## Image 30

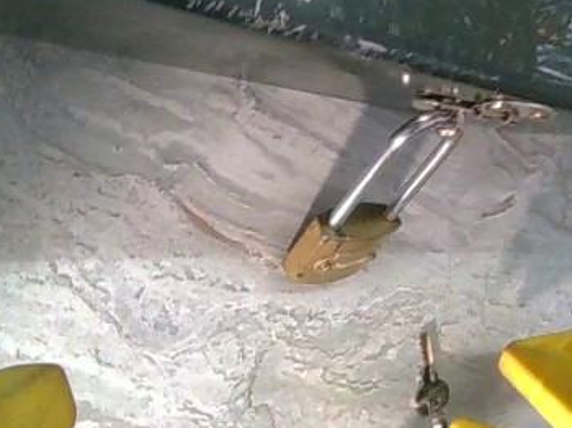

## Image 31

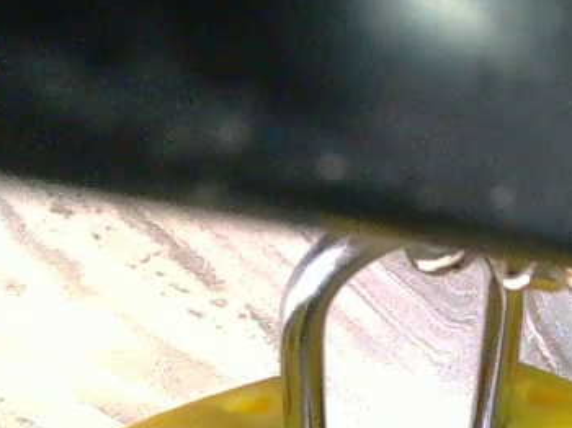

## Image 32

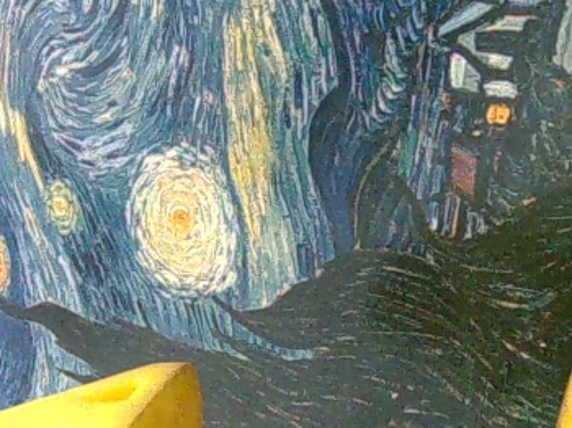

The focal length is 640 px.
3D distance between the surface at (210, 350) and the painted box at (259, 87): 5.4 cm
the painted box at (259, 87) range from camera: 11.6 cm
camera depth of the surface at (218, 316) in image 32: 13.2 cm
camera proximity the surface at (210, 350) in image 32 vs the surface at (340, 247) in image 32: The surface at (340, 247) in image 32
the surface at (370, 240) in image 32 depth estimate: 10.7 cm
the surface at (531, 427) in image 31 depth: 7.0 cm
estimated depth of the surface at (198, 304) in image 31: 11.3 cm
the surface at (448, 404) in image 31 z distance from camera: 15.3 cm
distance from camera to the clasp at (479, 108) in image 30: 14.4 cm
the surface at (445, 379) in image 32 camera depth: 10.4 cm
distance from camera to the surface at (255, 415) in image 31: 7.8 cm
